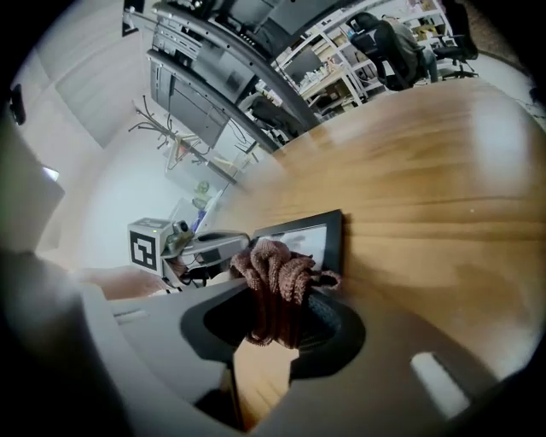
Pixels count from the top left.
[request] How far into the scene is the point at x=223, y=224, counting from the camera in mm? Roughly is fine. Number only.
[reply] 472
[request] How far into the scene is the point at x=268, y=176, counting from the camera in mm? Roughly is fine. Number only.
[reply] 380
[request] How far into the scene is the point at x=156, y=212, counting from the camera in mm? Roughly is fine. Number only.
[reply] 1483
